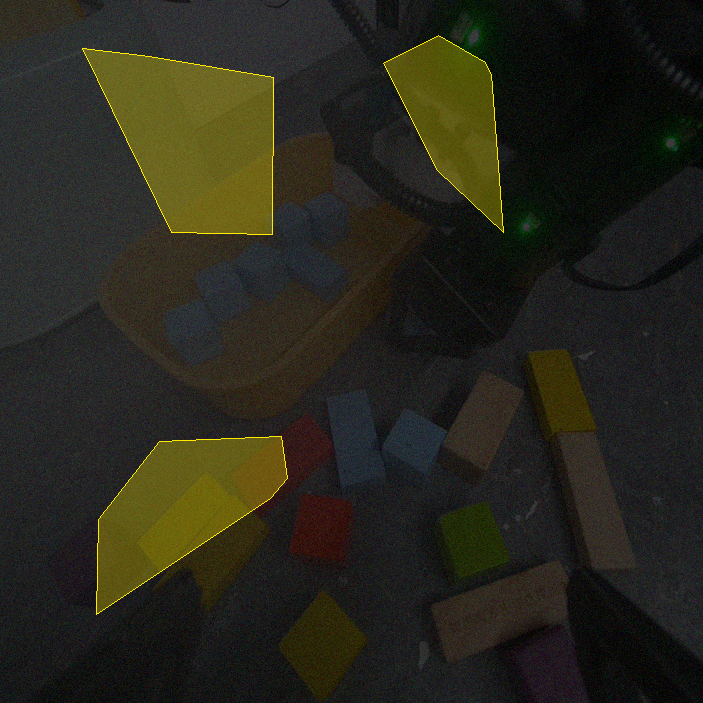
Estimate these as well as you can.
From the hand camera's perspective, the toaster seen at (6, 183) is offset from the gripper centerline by 7 cm up.
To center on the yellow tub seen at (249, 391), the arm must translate left.
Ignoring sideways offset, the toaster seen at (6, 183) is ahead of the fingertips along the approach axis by 20 cm.
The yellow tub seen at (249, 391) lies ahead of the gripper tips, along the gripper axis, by 13 cm.
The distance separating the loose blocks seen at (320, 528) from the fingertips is 13 cm.
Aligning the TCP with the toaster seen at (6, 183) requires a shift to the left.
